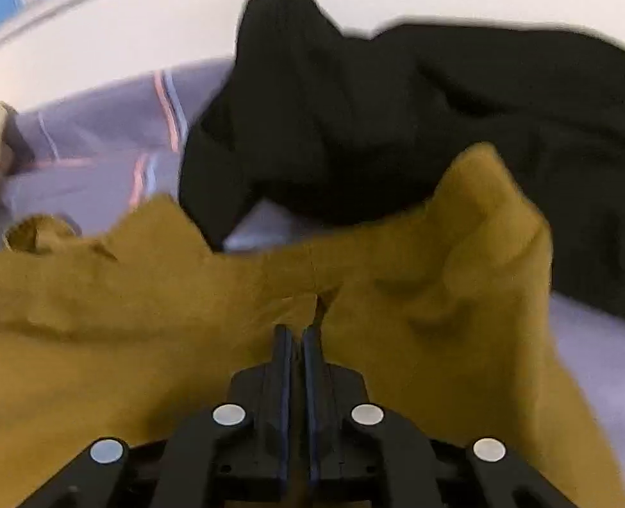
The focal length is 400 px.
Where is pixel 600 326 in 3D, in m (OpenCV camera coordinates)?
(0.130, 0.033, 0.146)

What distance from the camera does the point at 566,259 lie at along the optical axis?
15.4cm

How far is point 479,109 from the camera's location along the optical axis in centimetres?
20.0

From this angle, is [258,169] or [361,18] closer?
[258,169]

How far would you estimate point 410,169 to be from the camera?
0.18 metres

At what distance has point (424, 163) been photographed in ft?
0.58

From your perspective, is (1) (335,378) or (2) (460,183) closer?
(1) (335,378)

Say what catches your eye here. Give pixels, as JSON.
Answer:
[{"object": "shirt", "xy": [100, 355]}]

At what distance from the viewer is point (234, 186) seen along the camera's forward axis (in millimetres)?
210

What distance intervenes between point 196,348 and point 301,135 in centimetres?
11.0

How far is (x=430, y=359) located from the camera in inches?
4.83

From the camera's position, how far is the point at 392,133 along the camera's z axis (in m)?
0.18

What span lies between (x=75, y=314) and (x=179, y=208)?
0.08 metres

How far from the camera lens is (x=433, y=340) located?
12.6 centimetres

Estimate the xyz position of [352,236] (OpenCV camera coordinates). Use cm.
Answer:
(1.6, -0.7, 16.6)

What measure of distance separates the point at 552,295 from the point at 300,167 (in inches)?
5.26

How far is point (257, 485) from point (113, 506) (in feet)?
0.09

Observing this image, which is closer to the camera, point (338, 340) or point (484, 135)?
point (338, 340)
